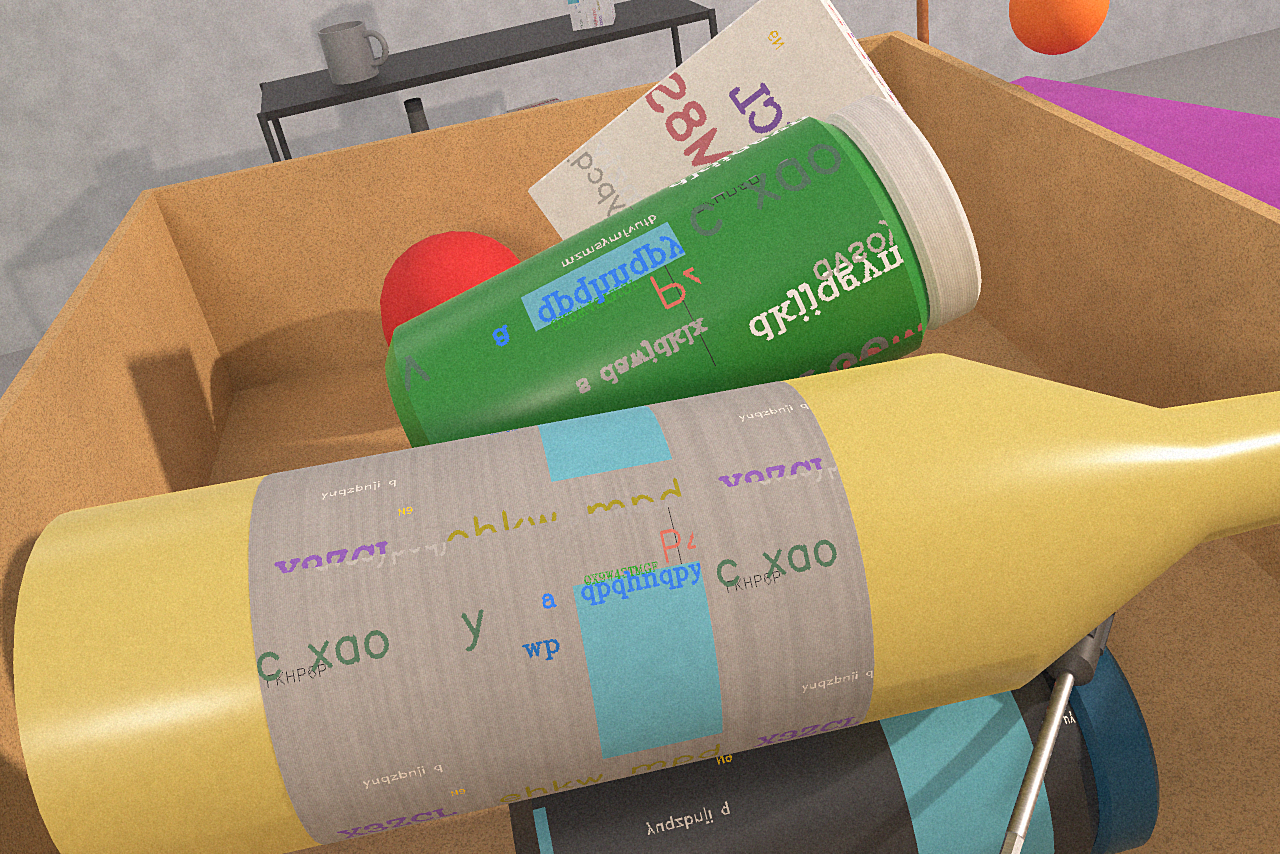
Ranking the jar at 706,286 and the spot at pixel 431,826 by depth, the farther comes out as the spot at pixel 431,826.
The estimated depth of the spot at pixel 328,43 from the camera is 66 inches.
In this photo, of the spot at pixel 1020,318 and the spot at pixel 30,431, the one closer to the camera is the spot at pixel 30,431.
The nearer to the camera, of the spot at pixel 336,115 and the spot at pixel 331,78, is the spot at pixel 331,78.
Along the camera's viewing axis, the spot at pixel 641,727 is 8 inches out.
